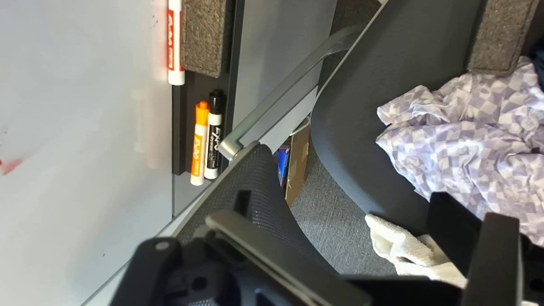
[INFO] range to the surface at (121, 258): 16 inches
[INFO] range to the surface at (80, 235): 13 inches
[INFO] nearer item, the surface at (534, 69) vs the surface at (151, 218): the surface at (534, 69)
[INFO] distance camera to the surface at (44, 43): 9 inches
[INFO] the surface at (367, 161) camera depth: 20 inches
